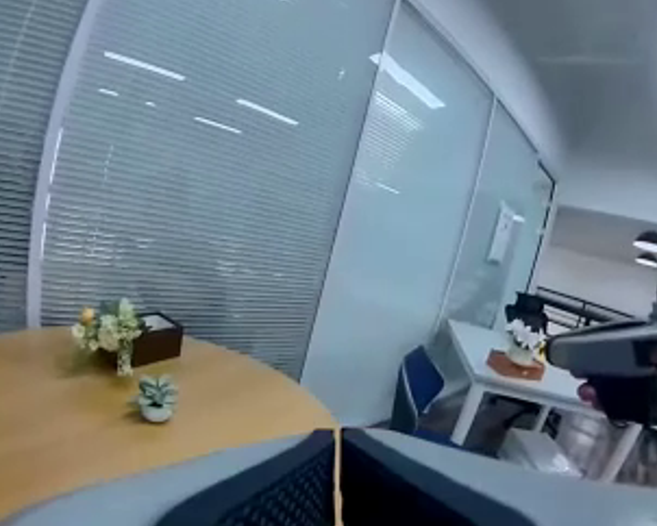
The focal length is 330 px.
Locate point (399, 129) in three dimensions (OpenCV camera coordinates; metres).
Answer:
(0.357, -0.686, 1.595)

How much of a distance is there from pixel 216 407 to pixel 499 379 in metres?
1.225

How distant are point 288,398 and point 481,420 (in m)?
2.500

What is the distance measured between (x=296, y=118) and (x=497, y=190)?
1945mm

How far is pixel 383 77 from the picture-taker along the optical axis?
1.448 metres

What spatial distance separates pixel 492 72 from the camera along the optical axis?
2079 mm

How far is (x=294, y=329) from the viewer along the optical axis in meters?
1.501

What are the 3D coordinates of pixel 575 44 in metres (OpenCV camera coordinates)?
(2.376, -2.154, 2.398)

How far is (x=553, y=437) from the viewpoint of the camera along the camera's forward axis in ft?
7.579

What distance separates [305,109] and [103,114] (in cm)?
73.1

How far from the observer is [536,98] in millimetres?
2659

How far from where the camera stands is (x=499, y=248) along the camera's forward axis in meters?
2.754

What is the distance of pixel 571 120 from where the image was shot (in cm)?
343.8

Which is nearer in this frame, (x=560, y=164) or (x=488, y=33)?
(x=488, y=33)

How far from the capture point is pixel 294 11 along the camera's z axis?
1097 mm

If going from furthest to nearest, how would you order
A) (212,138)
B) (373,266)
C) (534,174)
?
1. (534,174)
2. (373,266)
3. (212,138)

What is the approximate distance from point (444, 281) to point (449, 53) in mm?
1500

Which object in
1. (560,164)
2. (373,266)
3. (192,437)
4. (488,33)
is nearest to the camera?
(192,437)

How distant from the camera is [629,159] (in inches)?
118.67

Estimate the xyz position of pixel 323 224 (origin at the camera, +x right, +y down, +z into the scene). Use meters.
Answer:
(-0.025, -0.169, 1.455)

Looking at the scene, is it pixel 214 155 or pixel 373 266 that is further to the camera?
pixel 373 266

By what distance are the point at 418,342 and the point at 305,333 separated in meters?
1.040

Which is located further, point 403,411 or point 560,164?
point 560,164
